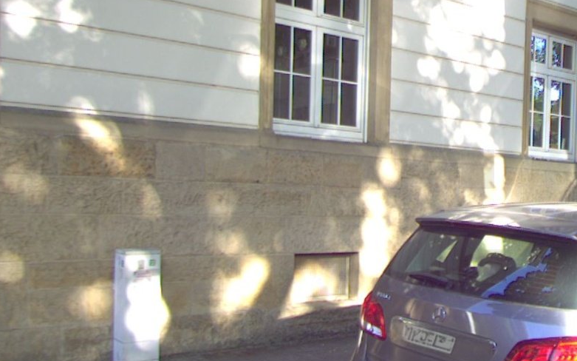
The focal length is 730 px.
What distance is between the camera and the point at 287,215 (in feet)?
23.6

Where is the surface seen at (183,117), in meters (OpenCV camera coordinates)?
(-0.90, -0.53, 6.73)

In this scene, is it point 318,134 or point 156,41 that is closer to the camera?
point 156,41

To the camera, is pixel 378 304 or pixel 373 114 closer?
pixel 378 304

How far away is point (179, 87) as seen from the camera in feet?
21.9

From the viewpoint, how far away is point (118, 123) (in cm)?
635

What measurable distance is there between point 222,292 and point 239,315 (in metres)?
0.28

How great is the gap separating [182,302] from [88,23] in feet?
7.75

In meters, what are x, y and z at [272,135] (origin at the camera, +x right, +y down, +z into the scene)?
(-0.13, -0.41, 7.09)

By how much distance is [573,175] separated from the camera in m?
9.54

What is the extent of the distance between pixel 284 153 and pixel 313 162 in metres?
0.34

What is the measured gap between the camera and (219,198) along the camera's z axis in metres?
6.80

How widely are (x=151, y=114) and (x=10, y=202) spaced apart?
4.35 feet

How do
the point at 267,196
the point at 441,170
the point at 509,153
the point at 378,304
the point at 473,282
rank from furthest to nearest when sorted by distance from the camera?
the point at 509,153 > the point at 441,170 > the point at 267,196 > the point at 378,304 > the point at 473,282

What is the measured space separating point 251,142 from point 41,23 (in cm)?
195

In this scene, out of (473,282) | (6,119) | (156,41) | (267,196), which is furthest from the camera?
(267,196)

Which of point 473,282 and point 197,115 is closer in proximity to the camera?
point 473,282

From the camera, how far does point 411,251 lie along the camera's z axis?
401 cm

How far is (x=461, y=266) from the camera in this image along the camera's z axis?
3.84 m

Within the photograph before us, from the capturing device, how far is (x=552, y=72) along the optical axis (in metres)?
9.69

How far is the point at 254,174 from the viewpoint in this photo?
275 inches

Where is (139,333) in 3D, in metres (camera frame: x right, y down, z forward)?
(-1.18, 1.20, 6.15)

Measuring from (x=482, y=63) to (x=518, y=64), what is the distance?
2.18 ft
